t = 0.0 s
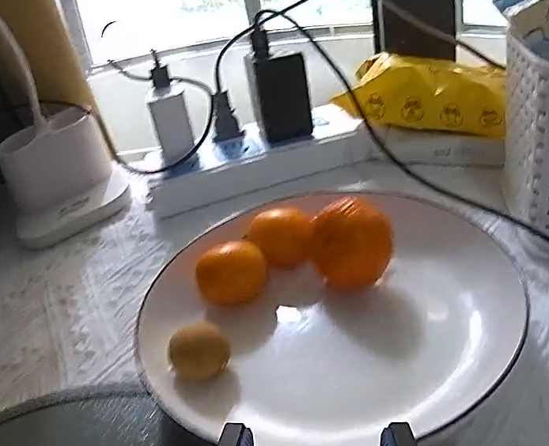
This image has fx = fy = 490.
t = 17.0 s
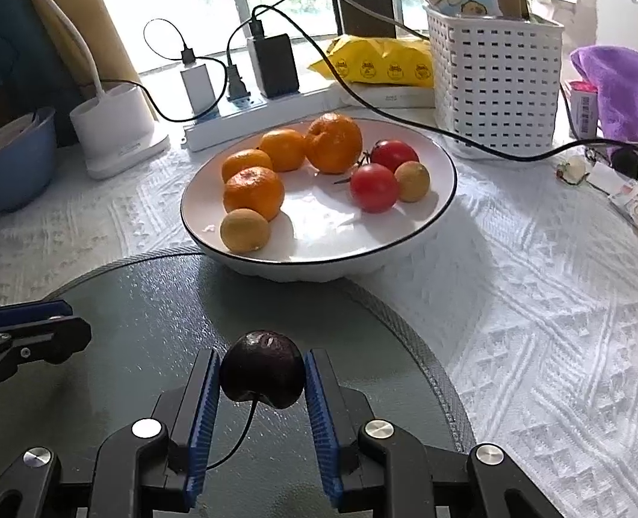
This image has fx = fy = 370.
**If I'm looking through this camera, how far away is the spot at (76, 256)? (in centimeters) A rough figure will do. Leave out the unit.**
25

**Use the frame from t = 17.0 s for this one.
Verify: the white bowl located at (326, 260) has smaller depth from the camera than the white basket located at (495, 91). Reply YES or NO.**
YES

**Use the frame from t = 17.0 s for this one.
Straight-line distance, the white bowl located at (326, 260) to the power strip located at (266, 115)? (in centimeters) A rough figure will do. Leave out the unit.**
25

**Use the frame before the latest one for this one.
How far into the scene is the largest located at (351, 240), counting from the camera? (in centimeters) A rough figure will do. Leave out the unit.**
23

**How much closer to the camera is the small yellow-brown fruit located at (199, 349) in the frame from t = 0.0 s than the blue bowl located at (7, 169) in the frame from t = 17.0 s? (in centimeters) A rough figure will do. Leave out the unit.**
8

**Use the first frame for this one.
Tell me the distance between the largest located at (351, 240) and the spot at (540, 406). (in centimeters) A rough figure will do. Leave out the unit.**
12

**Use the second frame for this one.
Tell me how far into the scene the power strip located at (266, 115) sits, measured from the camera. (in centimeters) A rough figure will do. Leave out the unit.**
36

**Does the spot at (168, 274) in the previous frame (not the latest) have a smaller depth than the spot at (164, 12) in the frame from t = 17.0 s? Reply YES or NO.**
YES

